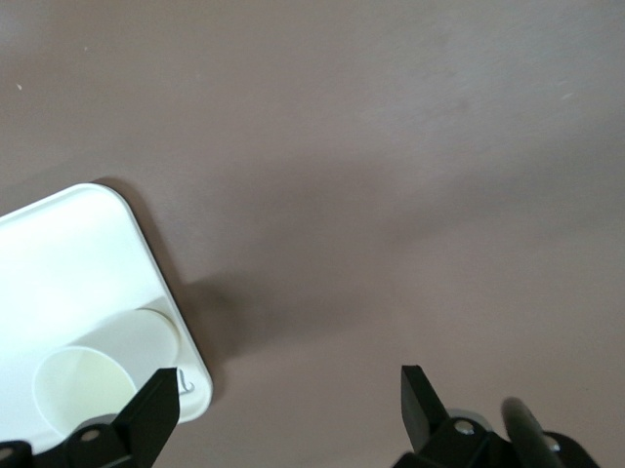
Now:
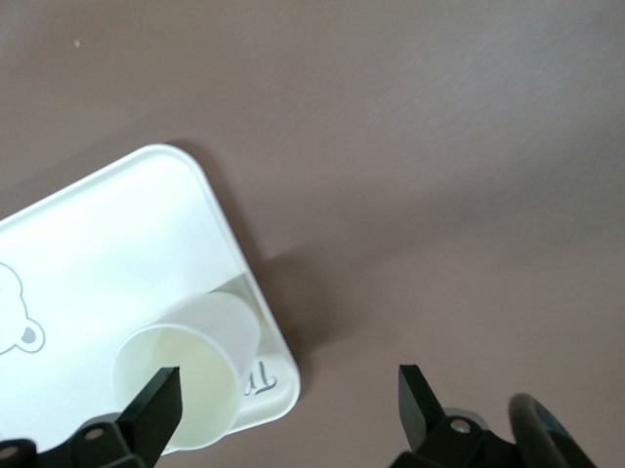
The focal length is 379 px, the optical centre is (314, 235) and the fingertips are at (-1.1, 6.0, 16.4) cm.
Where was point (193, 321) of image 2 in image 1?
[105, 343]
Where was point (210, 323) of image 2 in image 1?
[120, 343]
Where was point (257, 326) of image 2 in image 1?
[174, 340]
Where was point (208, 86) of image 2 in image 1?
[133, 133]
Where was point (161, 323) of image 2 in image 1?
[75, 345]
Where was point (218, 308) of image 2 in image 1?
[135, 328]
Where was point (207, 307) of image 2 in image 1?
[125, 327]
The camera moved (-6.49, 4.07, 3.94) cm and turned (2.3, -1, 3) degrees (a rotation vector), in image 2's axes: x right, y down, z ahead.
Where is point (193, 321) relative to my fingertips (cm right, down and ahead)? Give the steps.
Same point in image 1: (105, 343)
Lens distortion: small
With the camera's turn undone = (105, 343) rotated by (-2.3, 1, -3) degrees = (117, 369)
Parallax in x = 117 - 193 = -76 px
Pixels from centre = 117 - 314 = -197 px
Depth = (focal length * move right - pixels from centre * move ahead) / parallax = (379 * (-6.49) - (-197) * 3.94) / (-76) = (-2459.71 - (-776.18)) / (-76) = -1683.53 / (-76) = 22.2 cm
Right of the camera = (x - centre x) * depth / focal length = (193 - 314) * 22.2 / 379 = -7.1 cm
Down from the camera = (y - centre y) * depth / focal length = (321 - 235) * 22.2 / 379 = 5.0 cm
From the fingertips = (right, down, depth) - fingertips = (-7.1, 5.0, 22.2) - (-1.1, 6.0, 16.4) = (-6.0, -1.0, 5.8) cm
Between the fingers? no
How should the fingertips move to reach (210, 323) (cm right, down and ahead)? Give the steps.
Same point in image 1: (120, 343)
Lens distortion: small
With the camera's turn undone = (120, 343) rotated by (-2.3, 1, -3) degrees = (132, 369)
Parallax in x = 132 - 210 = -78 px
Pixels from centre = 132 - 314 = -182 px
Depth = (focal length * move right - pixels from centre * move ahead) / parallax = (379 * (-6.49) - (-182) * 3.94) / (-78) = (-2459.71 - (-717.08)) / (-78) = -1742.63 / (-78) = 22.3 cm
Right of the camera = (x - centre x) * depth / focal length = (210 - 314) * 22.3 / 379 = -6.1 cm
Down from the camera = (y - centre y) * depth / focal length = (323 - 235) * 22.3 / 379 = 5.2 cm
From the fingertips = (right, down, depth) - fingertips = (-6.1, 5.2, 22.3) - (-1.1, 6.0, 16.4) = (-5.0, -0.8, 5.9) cm
Between the fingers? no
